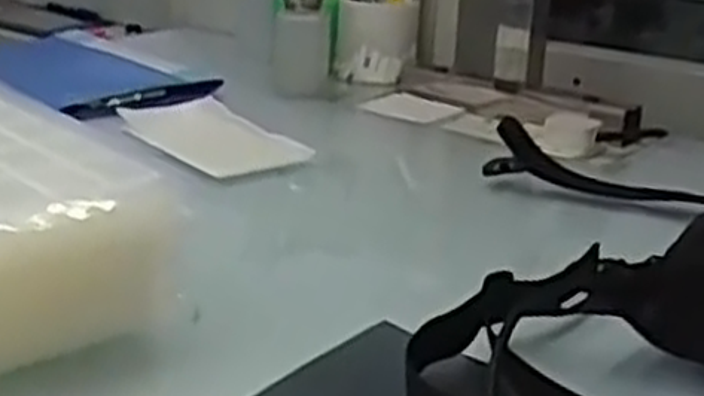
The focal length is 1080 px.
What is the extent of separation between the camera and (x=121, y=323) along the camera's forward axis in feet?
1.857

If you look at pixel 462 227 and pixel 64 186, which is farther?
pixel 462 227

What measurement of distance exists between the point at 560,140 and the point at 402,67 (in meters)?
0.244

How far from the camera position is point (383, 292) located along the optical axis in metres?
1.100

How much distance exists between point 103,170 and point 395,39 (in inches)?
25.19

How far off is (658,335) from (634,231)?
0.275 metres

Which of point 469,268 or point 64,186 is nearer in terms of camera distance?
point 64,186

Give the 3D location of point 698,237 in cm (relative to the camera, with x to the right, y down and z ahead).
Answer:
(18.1, 2.0, 59.3)

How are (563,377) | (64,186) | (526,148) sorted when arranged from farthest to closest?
(526,148) → (563,377) → (64,186)

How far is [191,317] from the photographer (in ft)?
2.062

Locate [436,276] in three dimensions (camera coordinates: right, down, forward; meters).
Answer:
(0.076, 0.071, 1.007)

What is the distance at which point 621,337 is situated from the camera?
24.45 inches

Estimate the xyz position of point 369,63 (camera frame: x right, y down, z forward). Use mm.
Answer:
(19, -150, 1197)

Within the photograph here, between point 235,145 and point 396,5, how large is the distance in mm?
295

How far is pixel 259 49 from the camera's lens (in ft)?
4.351

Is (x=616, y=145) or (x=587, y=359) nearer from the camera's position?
(x=587, y=359)

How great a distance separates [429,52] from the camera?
133.1 centimetres

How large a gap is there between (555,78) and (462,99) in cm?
17.4

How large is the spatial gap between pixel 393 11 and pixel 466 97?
0.408 feet

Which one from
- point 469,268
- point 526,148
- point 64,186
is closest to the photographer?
point 64,186

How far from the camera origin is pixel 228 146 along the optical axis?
39.67 inches

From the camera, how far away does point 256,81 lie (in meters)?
1.350

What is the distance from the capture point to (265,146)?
100.0 cm
